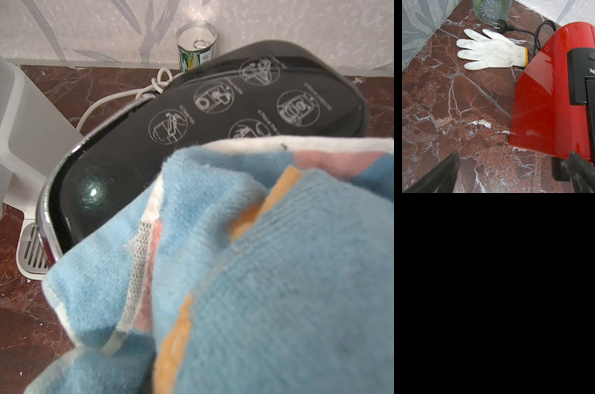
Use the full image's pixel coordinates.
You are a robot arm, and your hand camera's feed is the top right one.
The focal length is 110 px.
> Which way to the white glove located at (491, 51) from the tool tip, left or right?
left
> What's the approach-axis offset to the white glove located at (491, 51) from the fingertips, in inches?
11
